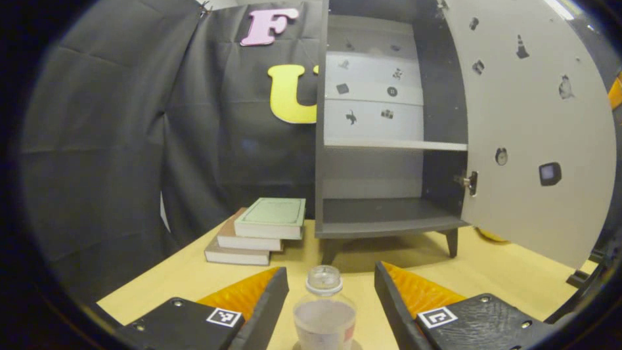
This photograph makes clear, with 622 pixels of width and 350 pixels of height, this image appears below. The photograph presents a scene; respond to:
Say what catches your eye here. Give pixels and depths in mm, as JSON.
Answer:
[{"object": "worktop", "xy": [490, 266], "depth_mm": 346}]

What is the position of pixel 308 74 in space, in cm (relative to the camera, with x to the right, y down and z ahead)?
(-2.1, -51.6, 85.3)

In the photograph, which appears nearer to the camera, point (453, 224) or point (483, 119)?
point (483, 119)

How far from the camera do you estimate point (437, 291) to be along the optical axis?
0.091m

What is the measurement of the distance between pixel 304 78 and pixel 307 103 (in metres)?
0.144

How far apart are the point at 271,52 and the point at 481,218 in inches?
43.72

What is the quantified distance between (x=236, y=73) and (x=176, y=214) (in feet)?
2.681

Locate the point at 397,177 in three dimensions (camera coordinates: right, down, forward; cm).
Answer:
(29.8, 1.3, 68.6)

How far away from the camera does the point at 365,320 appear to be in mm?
283

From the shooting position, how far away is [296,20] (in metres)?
0.843

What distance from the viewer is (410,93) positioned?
0.651 meters

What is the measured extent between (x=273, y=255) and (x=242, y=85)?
31.83 inches

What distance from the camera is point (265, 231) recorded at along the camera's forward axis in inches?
20.18

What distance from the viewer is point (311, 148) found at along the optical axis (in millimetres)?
860

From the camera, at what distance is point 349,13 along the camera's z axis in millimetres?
603

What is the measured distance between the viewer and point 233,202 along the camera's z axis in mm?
908

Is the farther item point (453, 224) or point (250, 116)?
point (250, 116)

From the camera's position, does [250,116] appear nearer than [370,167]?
No
